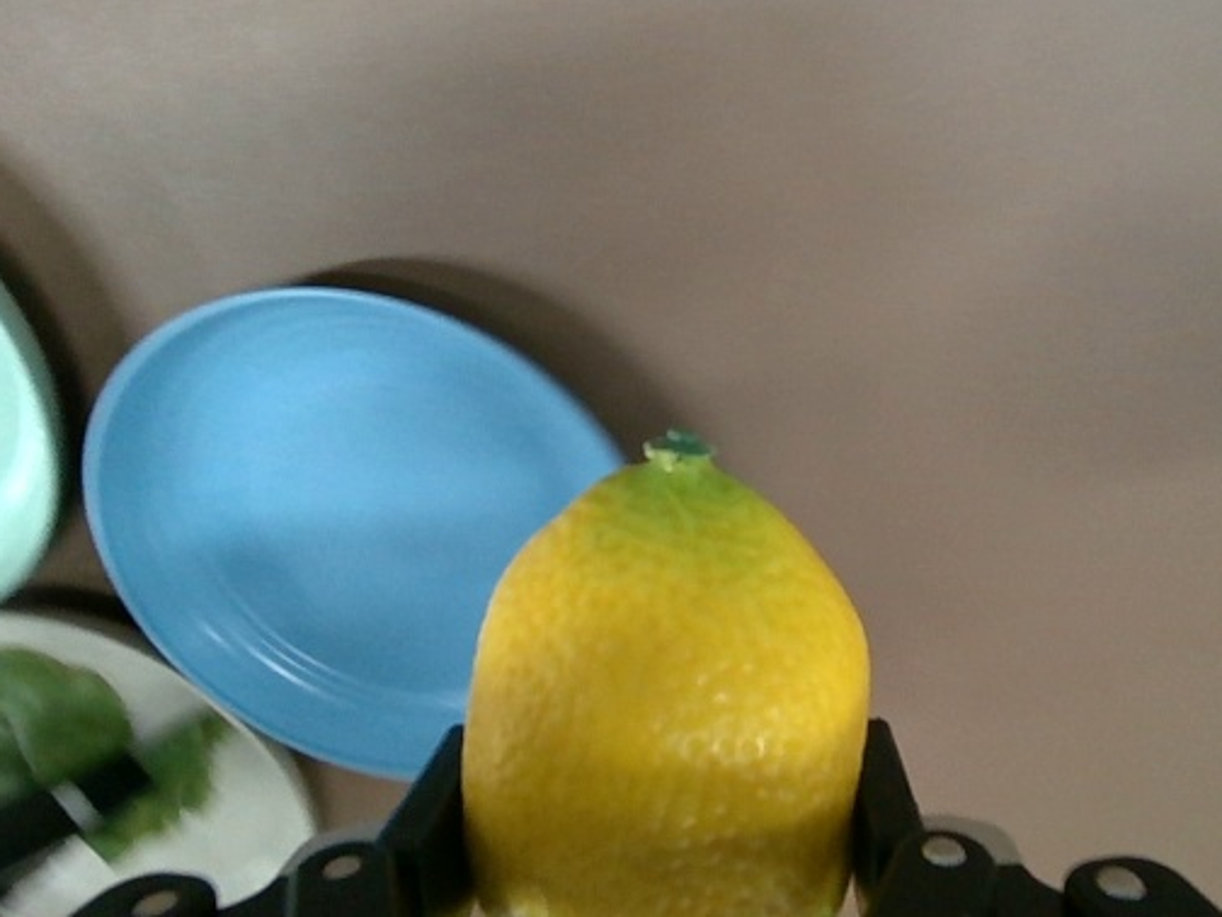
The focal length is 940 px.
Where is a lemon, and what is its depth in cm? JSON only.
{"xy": [667, 704], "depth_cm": 11.9}
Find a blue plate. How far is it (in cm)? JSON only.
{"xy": [323, 466], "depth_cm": 33.3}
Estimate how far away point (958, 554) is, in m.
0.326
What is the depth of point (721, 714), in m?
0.120
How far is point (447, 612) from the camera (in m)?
0.351
